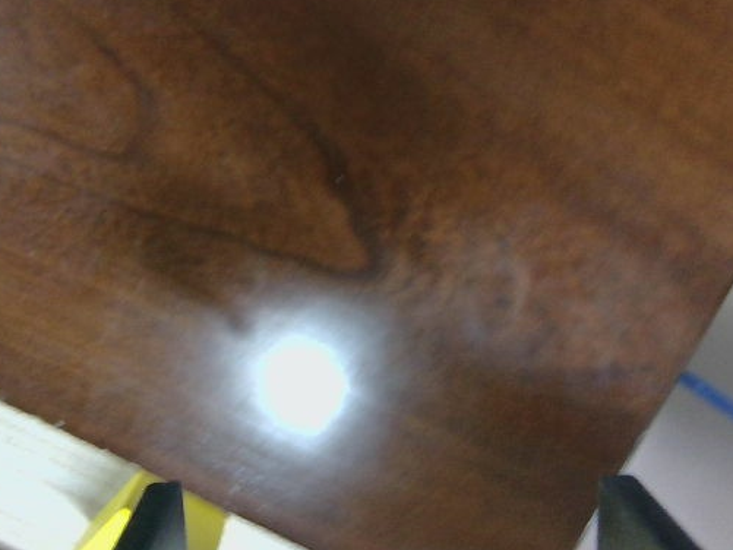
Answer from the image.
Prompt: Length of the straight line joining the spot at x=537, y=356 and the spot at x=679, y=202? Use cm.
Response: About 7.4 cm.

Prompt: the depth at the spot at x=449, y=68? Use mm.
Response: Roughly 233 mm.

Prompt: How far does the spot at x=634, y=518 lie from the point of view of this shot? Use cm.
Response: It's 13.1 cm away.

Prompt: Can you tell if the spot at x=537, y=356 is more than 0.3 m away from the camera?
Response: No

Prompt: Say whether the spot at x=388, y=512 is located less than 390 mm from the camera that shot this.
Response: Yes

